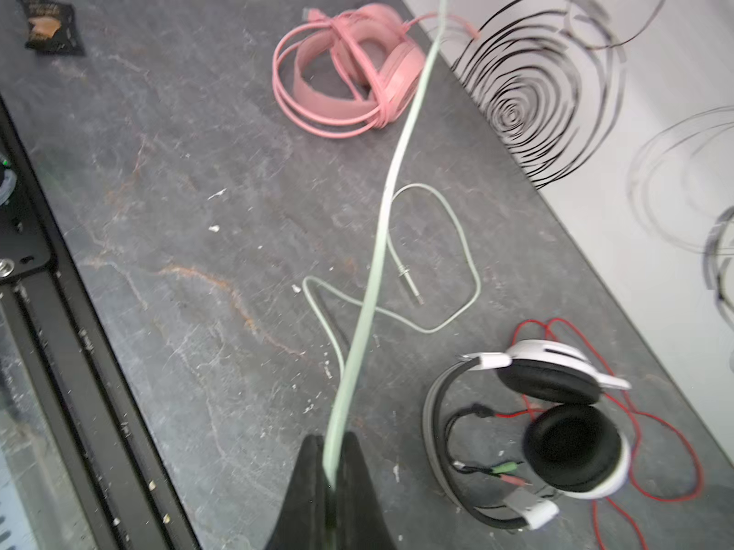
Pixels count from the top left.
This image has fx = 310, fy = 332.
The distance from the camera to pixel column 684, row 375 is 63.1 centimeters.
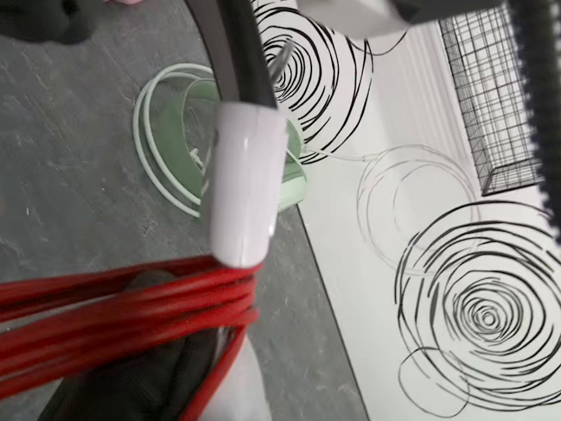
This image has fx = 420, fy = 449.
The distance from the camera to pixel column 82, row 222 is 38.4 centimeters.
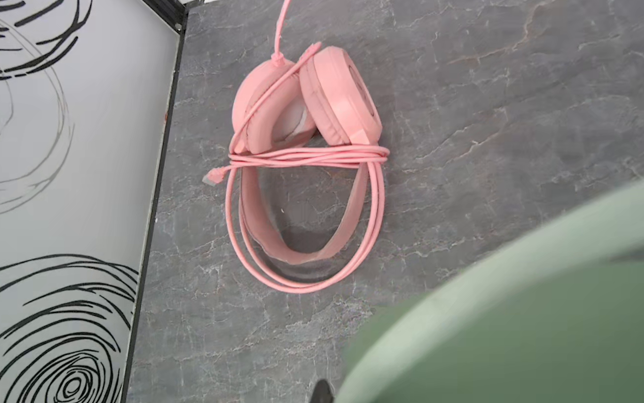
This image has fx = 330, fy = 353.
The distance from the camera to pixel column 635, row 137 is 27.0 centimeters.
